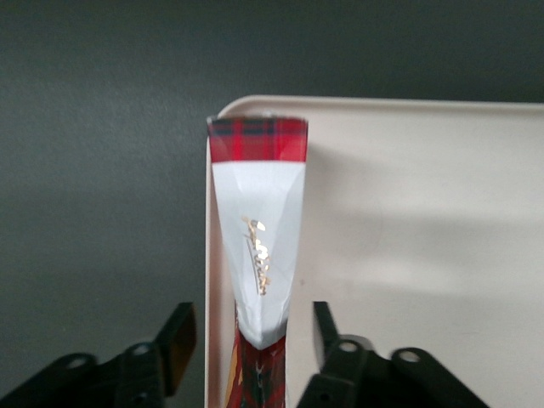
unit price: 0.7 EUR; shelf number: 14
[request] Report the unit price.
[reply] The unit price is 0.7 EUR.
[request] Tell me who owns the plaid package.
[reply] I can't tell from the photo who owns it.
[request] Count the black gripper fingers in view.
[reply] Two gripper fingers
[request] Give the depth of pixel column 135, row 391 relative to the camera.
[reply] 8.5 cm
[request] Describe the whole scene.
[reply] A long package with red plaid ends, a white middle section and gold lettering stands out near the left edge of a cream-white tray. The tray rests on a plain dark grey-green surface. Two black gripper fingers reach in from the bottom of the view, one on each side of the package.
